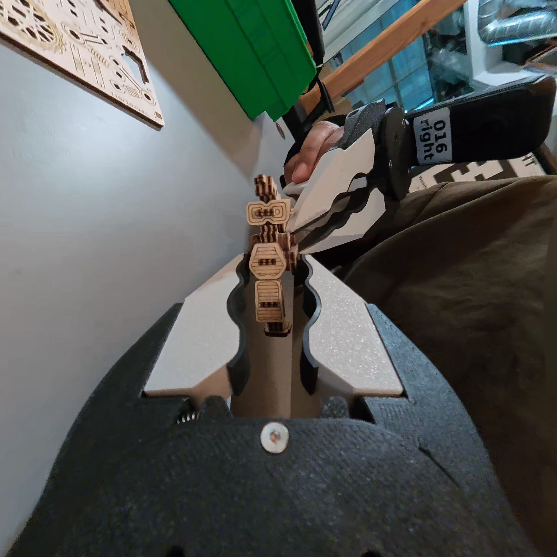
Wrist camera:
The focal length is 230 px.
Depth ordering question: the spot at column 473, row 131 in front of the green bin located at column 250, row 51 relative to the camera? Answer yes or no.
yes

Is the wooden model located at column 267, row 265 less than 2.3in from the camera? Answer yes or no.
no

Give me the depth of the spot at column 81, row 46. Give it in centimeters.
about 13.3cm

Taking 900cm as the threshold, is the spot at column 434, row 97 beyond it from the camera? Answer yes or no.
no

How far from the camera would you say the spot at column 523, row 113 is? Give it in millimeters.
about 144mm

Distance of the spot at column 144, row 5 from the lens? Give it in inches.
about 8.1in

